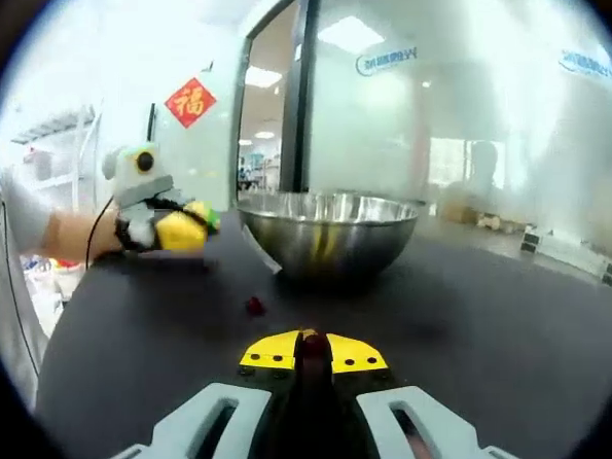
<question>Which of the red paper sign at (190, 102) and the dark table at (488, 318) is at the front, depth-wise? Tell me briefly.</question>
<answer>The dark table is closer.</answer>
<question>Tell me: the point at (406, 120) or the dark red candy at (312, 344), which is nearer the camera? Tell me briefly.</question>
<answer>I'd say the dark red candy at (312, 344).</answer>
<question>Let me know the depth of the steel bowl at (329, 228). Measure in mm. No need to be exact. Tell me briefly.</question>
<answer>About 159 millimeters from the camera.</answer>
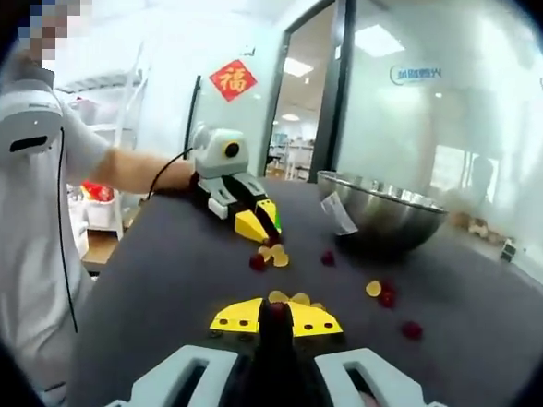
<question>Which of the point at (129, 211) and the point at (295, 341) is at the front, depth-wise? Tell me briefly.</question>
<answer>The point at (295, 341) is closer.</answer>
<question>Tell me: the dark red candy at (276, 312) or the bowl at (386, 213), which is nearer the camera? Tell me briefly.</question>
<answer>I'd say the dark red candy.</answer>
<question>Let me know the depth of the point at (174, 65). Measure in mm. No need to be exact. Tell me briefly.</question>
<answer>About 1368 millimeters from the camera.</answer>
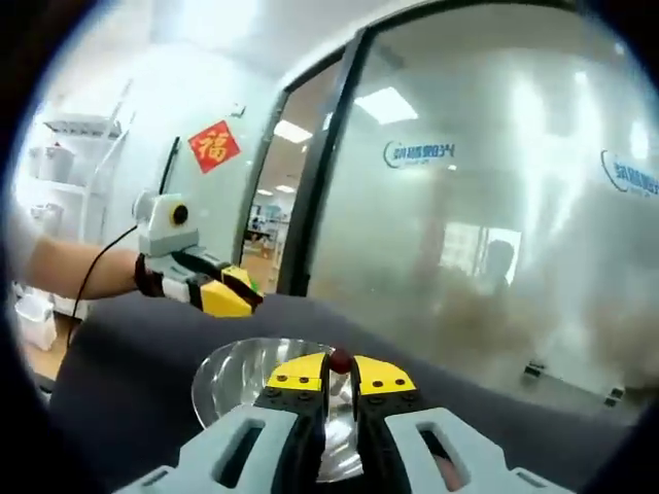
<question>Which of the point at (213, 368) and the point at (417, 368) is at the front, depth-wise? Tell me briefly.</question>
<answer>The point at (213, 368) is closer.</answer>
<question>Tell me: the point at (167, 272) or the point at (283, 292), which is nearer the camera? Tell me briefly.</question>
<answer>I'd say the point at (167, 272).</answer>
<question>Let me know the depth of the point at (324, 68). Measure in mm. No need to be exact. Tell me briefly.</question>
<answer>About 1210 millimeters from the camera.</answer>
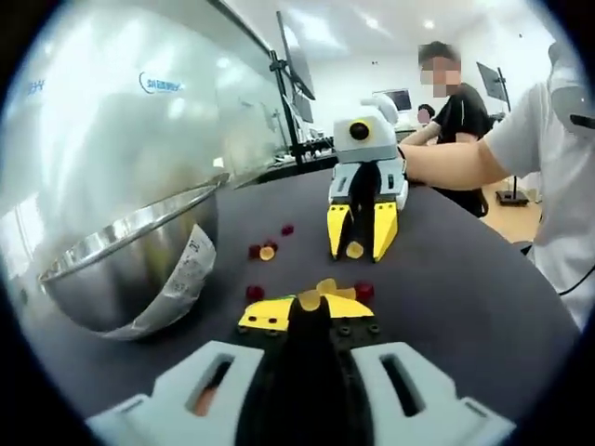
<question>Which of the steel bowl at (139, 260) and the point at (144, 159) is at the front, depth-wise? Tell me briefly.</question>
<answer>The steel bowl at (139, 260) is closer.</answer>
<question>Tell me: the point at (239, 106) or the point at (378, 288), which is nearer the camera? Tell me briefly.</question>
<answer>I'd say the point at (378, 288).</answer>
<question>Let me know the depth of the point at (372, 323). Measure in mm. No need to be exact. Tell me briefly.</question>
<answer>About 76 millimeters from the camera.</answer>
